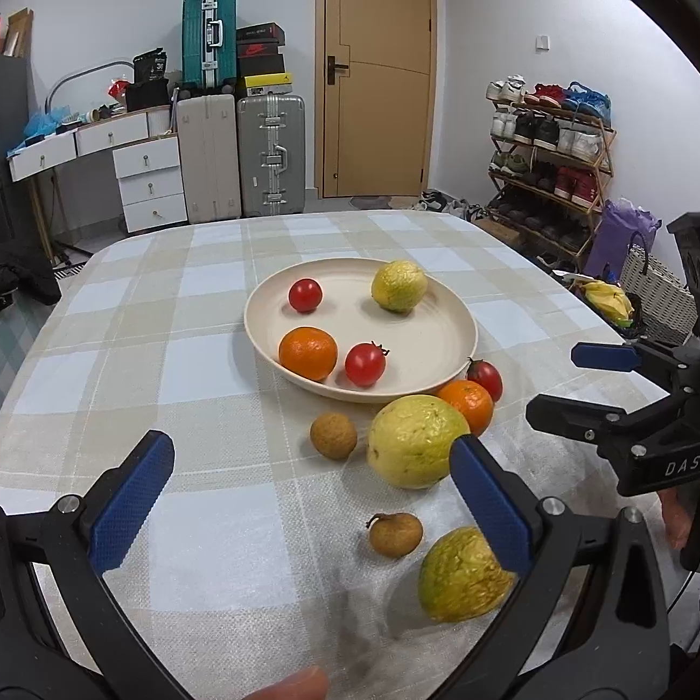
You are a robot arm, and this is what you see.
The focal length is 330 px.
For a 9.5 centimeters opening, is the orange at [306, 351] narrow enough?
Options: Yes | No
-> Yes
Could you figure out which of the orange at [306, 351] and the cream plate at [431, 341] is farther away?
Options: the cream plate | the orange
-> the cream plate
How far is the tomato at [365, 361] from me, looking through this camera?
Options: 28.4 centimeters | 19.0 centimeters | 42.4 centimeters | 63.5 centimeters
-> 28.4 centimeters
